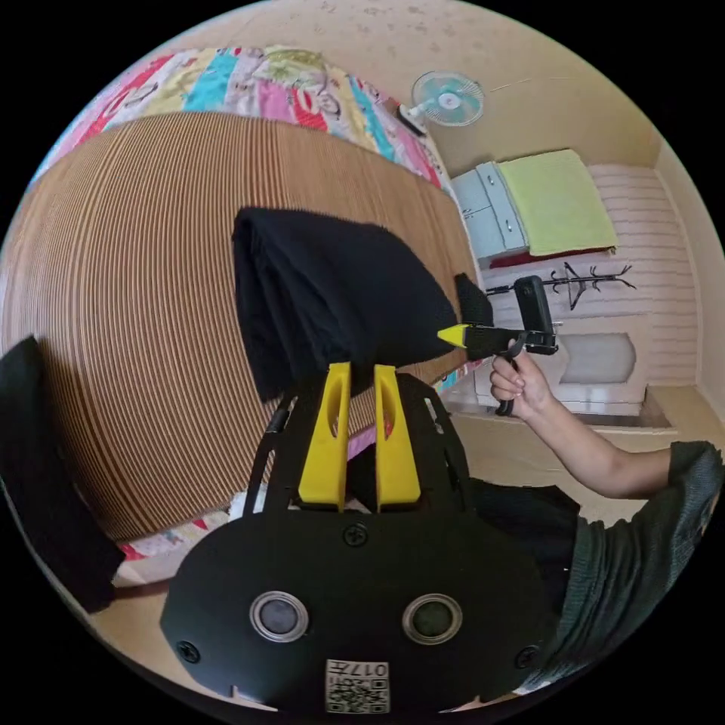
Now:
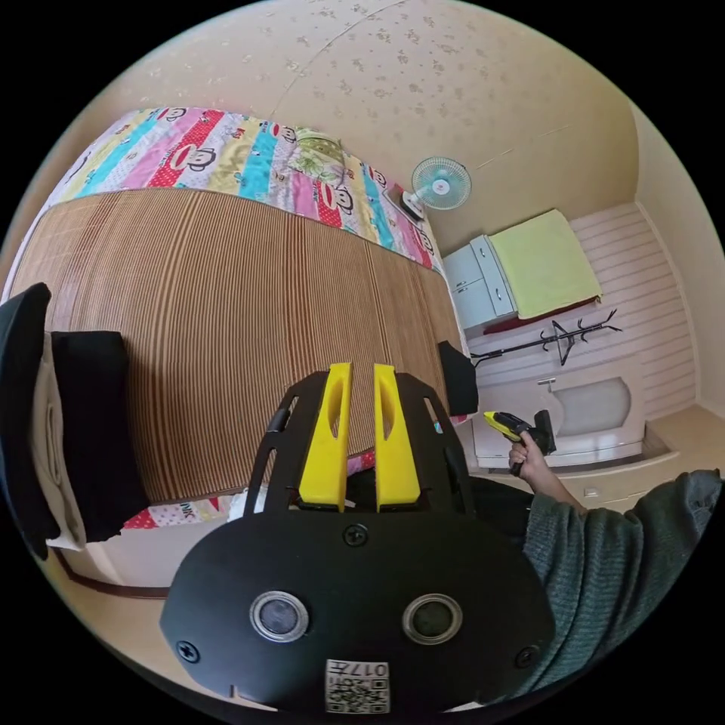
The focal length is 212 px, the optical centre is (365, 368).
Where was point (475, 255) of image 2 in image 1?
[482, 182]
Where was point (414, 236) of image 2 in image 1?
[418, 151]
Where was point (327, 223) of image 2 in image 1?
[307, 126]
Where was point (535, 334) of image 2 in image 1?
[546, 273]
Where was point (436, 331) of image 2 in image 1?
[451, 261]
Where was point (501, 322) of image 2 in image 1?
[511, 255]
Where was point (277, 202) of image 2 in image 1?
[237, 108]
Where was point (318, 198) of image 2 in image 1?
[294, 103]
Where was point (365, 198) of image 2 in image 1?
[356, 106]
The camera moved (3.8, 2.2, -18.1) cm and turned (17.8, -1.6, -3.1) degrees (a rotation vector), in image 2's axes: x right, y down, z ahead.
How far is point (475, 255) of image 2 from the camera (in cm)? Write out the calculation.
Same point in image 1: (482, 182)
Lens distortion: too large to triangulate
Depth ≈ 204.9 cm
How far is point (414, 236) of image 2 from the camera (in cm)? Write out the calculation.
Same point in image 1: (418, 151)
Lens distortion: too large to triangulate
Depth ≈ 122.5 cm
